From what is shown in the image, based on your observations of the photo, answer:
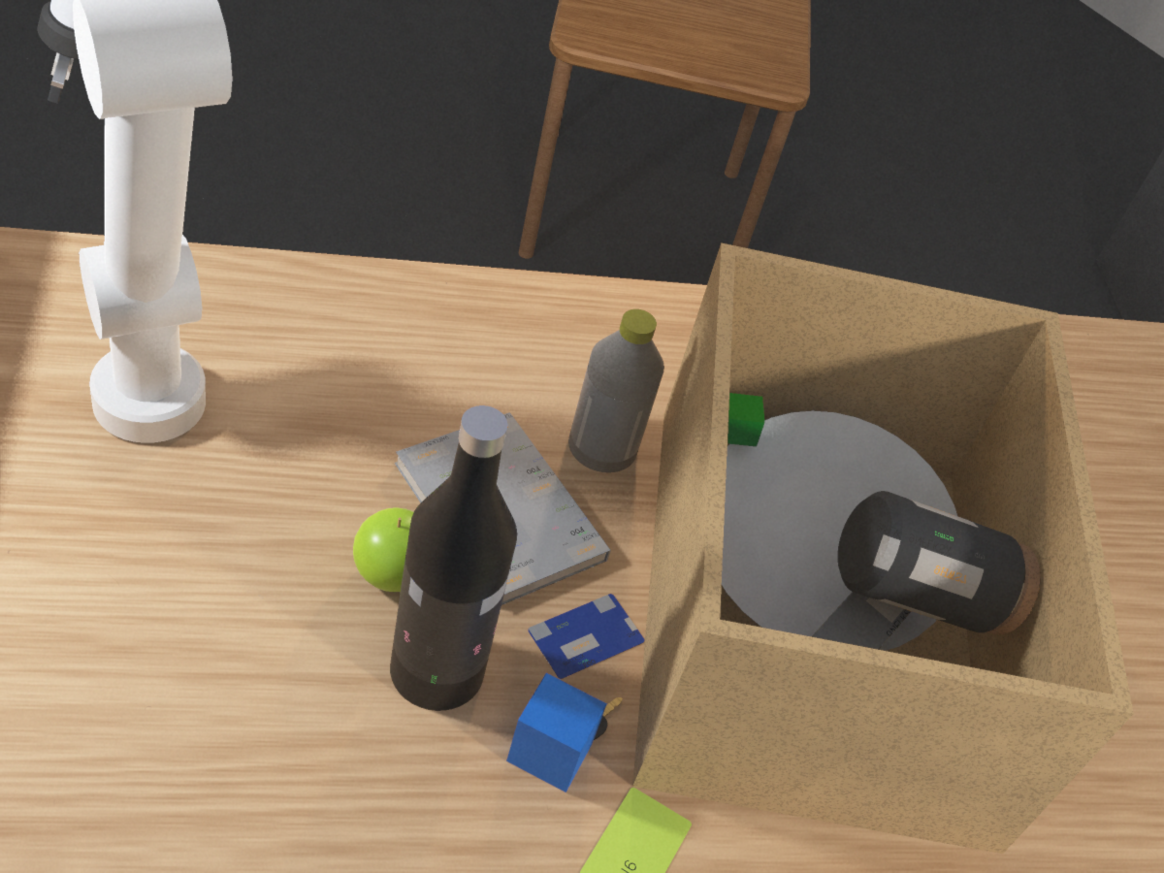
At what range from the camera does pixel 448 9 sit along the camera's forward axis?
310.8 cm

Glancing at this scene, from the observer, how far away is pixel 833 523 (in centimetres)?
122.6

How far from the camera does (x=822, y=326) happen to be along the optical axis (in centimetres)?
123.2

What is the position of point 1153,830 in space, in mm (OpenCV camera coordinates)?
(468, 323, 1144)

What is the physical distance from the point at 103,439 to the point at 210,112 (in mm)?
1670

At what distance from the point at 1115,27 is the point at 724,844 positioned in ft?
10.32

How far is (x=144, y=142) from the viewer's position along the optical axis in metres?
0.92

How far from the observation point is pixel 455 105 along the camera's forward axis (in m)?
2.88

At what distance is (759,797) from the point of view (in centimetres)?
107.8

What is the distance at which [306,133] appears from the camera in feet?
8.97

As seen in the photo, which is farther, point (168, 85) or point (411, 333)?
point (411, 333)

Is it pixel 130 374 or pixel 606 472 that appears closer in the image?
pixel 130 374

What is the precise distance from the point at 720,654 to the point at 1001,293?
2048 mm

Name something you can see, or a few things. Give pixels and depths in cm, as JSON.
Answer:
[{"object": "block", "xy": [556, 731], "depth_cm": 103.1}, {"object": "jar", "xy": [937, 565], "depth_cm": 106.3}]

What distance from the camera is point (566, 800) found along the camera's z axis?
106.7 centimetres

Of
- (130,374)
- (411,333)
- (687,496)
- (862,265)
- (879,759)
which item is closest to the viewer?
(879,759)

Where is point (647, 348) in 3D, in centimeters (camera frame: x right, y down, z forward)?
(5.6, -7.5, 120.1)

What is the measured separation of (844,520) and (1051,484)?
18.5cm
